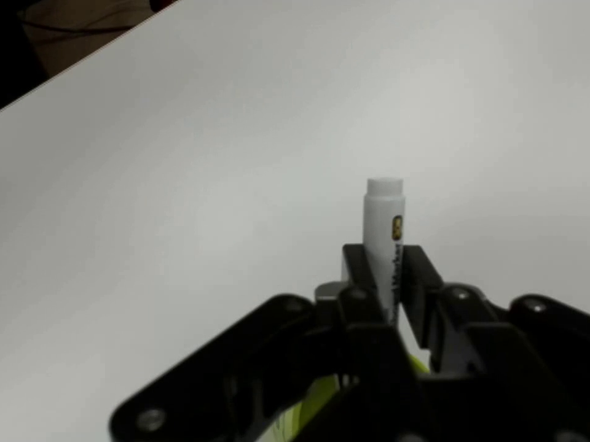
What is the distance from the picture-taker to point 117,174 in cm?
34.3

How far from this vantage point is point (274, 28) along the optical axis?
1.348ft

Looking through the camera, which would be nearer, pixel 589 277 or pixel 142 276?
pixel 142 276

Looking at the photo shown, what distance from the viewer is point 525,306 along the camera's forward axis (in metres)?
0.118

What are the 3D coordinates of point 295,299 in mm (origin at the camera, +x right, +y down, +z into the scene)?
(0, 21, 121)

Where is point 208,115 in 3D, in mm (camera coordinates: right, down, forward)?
(-71, -87, 372)

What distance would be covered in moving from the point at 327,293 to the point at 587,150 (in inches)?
16.42

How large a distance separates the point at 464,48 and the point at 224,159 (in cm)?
27.2

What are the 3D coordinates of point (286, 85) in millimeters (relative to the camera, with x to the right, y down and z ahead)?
(-8, -119, 395)

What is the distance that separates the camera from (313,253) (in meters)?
0.353

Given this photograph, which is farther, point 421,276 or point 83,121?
point 83,121

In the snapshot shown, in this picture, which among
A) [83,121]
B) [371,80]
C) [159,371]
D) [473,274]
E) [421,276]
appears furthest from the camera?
[371,80]

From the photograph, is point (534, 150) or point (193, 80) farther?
point (534, 150)

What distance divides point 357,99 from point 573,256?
0.786 ft

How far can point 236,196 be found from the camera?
355 mm

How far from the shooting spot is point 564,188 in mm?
420

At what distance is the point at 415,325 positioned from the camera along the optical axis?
0.145 metres

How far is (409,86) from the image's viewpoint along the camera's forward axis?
420mm

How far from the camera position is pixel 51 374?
0.966 ft

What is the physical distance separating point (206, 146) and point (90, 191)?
93mm

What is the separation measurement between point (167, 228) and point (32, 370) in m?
0.125

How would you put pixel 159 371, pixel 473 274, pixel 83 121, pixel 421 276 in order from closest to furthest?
pixel 421 276 < pixel 159 371 < pixel 83 121 < pixel 473 274
